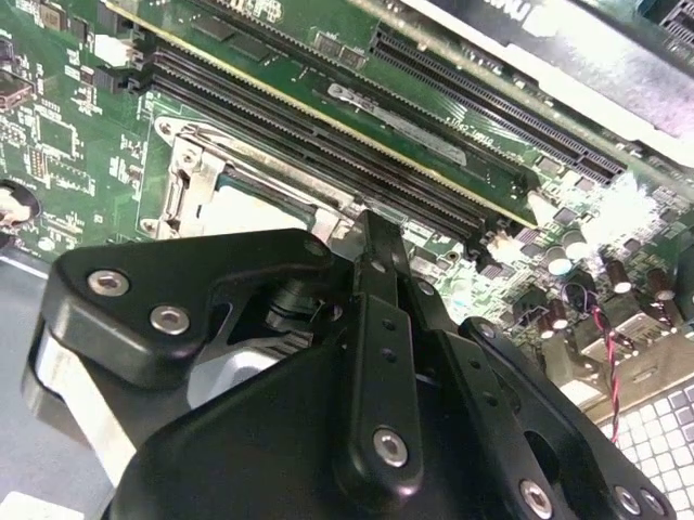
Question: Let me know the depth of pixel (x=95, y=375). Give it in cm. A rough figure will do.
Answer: 7 cm.

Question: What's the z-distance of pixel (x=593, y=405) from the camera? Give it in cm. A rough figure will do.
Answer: 18 cm.

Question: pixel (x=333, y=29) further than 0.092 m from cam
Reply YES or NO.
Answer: YES.

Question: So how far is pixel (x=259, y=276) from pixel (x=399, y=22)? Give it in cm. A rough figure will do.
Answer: 6 cm.

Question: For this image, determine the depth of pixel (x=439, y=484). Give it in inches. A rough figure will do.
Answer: 3 in.

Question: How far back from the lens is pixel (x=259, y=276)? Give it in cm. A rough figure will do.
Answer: 10 cm.

